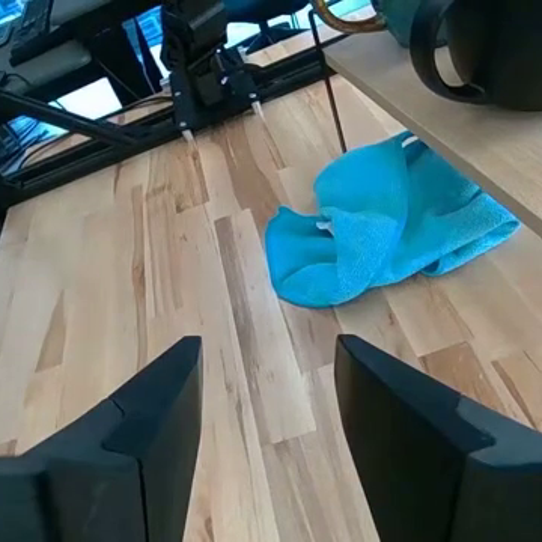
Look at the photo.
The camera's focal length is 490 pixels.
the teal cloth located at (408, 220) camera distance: 43.6 centimetres
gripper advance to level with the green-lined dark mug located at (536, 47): 17.6 centimetres
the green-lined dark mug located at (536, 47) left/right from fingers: 14.5 centimetres right
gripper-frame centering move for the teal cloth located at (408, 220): 14.8 centimetres right; 5.5 centimetres down
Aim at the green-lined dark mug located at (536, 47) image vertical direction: up
